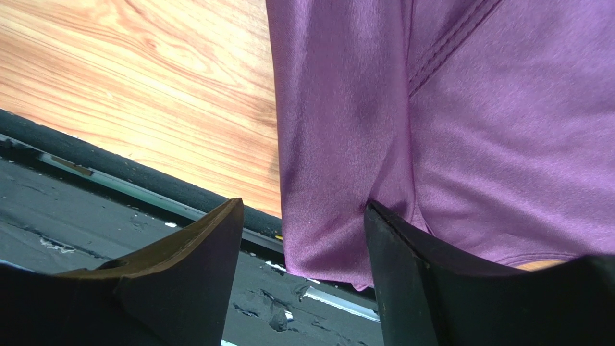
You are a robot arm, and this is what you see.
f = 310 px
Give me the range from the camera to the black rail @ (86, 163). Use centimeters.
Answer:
20.2 centimeters.
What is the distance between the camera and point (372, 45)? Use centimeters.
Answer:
12.0 centimeters.
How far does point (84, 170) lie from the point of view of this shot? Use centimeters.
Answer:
20.6 centimeters.
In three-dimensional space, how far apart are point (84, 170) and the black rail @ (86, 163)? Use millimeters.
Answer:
8 millimeters.
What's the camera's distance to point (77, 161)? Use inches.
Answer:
8.0 inches.
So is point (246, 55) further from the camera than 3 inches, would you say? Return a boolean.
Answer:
True
